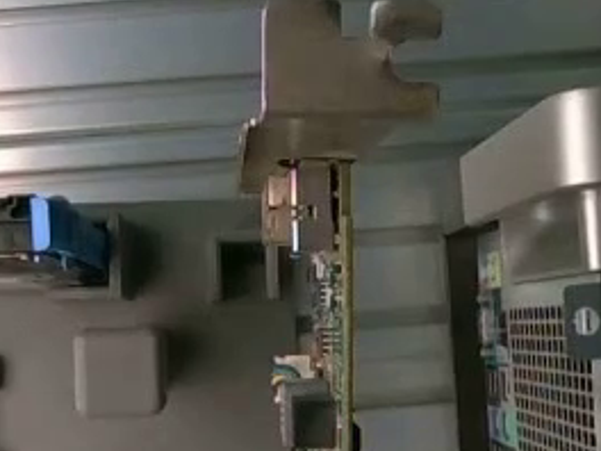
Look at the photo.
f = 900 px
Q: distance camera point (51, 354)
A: Point (51, 354) appears at a camera distance of 422 millimetres.
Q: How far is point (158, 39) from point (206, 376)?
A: The vector from point (158, 39) to point (206, 376) has a length of 166 millimetres.
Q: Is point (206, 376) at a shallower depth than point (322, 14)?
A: no
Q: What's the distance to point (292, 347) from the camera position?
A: The distance between the lens and point (292, 347) is 431 millimetres.
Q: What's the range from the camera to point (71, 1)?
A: In this image, the depth of point (71, 1) is roughly 449 millimetres.
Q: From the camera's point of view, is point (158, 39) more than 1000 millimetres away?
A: no
